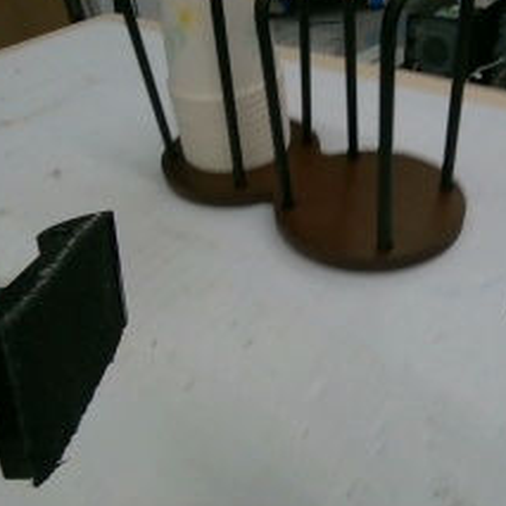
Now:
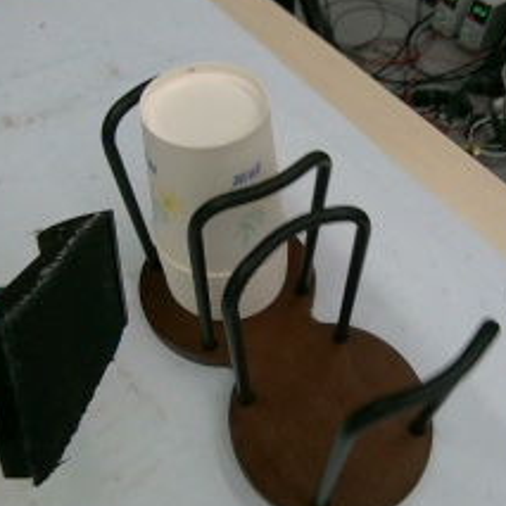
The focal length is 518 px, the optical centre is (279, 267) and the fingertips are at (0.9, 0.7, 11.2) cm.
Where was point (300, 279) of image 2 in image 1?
[304, 137]
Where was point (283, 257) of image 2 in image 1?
[286, 129]
